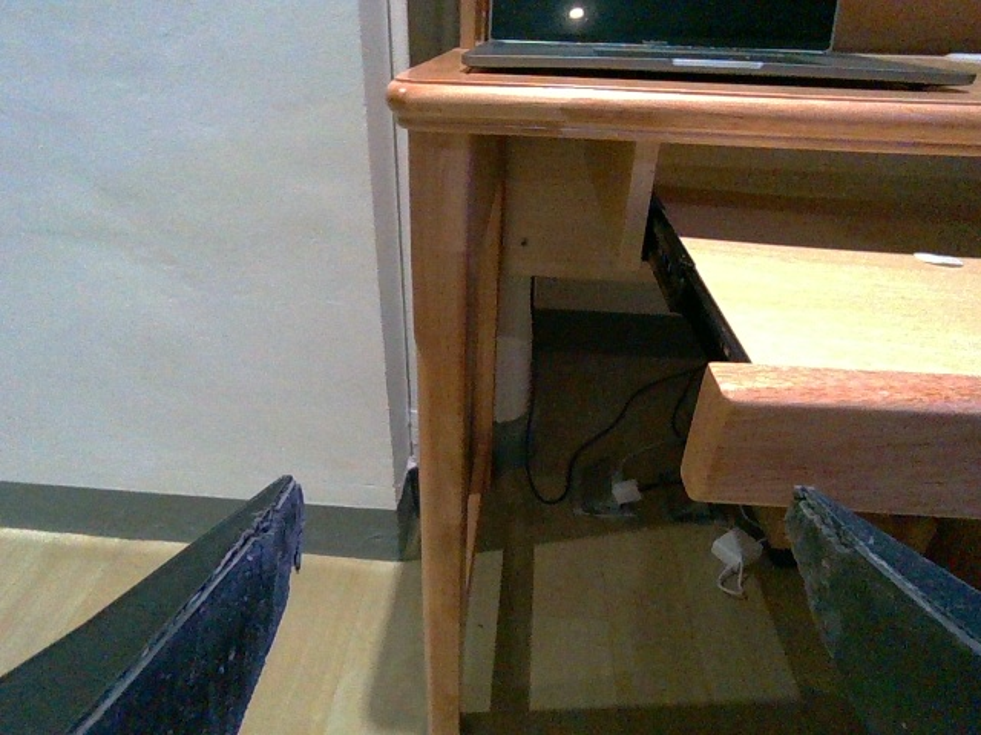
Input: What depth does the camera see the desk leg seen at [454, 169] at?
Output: 360 mm
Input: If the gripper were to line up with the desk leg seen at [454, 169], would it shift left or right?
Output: left
